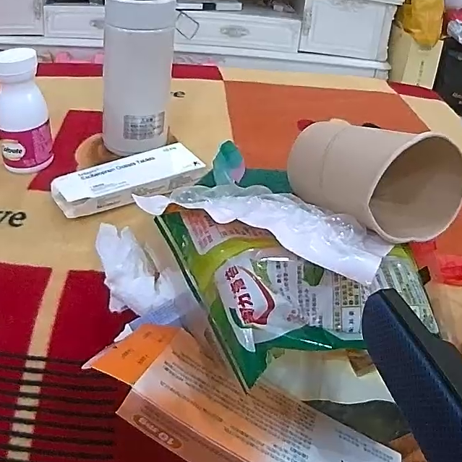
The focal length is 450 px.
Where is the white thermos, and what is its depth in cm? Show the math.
Pixel: (137, 69)
Edge pixels: (103, 59), (173, 61)
Span in the image = sqrt((173 - 103)^2 + (61 - 59)^2) = 70 px
True span ≈ 6.1 cm
Depth = focal length * true span / span in the image = 450 * 6.1 / 70 = 39.2 cm
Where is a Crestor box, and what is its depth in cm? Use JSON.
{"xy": [270, 445], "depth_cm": 15.2}
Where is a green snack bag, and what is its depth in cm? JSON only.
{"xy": [292, 300], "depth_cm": 17.8}
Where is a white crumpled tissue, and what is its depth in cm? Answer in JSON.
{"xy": [129, 264], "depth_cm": 25.8}
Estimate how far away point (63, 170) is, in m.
0.398
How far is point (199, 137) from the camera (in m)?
0.450
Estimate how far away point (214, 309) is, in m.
0.179
